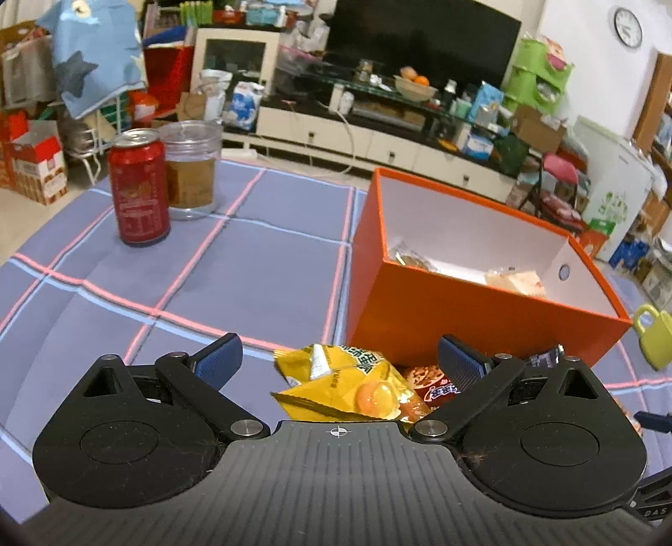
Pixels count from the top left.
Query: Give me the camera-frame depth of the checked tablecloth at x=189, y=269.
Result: ~291 mm
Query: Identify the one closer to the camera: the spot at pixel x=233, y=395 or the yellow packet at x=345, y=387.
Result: the yellow packet at x=345, y=387
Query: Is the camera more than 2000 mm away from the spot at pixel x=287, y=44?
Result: no
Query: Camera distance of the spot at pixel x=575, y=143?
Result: ~1416 mm
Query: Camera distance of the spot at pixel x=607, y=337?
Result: ~229 mm
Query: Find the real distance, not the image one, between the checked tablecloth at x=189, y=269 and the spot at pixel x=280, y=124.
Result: ~1359 mm
